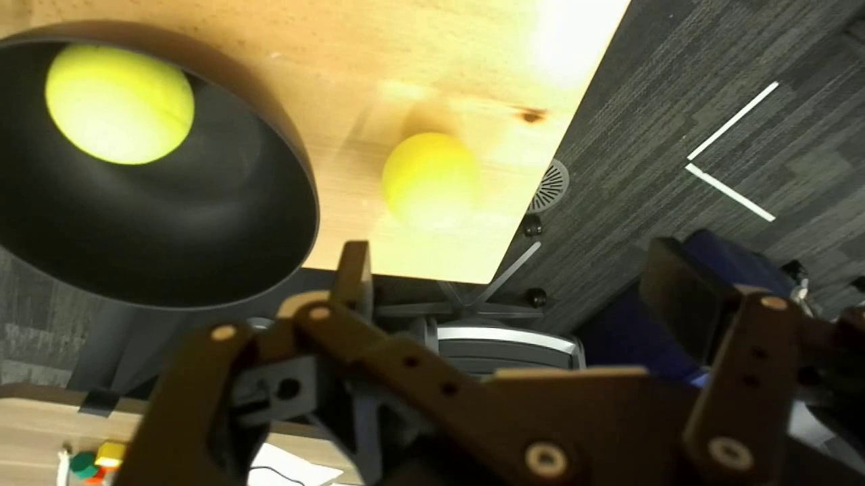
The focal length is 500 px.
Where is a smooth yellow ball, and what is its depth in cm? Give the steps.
Pixel: (430, 180)
Endpoints: (381, 185), (479, 175)
Apparent size = √((479 − 381)² + (185 − 175)²) = 99 px
Actual size ≈ 6.1 cm
Distance from the camera = focal length × actual size / apparent size = 500 × 6.1 / 99 = 30.8 cm
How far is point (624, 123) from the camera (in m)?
1.177
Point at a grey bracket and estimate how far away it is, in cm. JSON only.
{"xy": [269, 383], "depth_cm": 10.0}
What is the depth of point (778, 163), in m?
1.282
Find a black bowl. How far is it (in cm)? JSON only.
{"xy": [176, 230], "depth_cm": 32.2}
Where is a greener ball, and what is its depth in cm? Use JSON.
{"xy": [120, 105], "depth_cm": 23.3}
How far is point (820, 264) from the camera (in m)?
1.560
